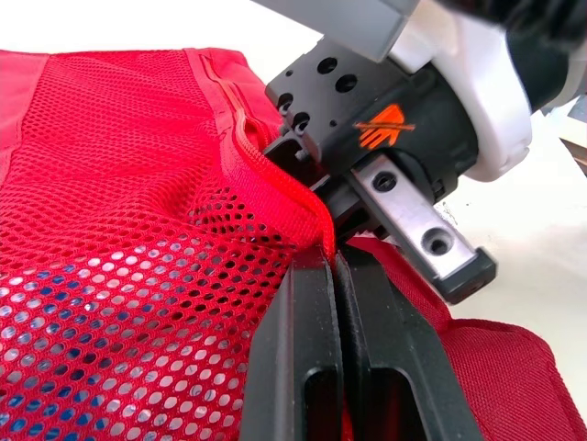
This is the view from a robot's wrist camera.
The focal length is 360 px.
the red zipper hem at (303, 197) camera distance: 9.8 cm
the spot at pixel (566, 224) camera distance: 20.8 cm
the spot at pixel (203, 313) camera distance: 10.8 cm
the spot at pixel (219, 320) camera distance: 10.7 cm
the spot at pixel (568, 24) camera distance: 7.5 cm
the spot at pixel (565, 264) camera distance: 18.6 cm
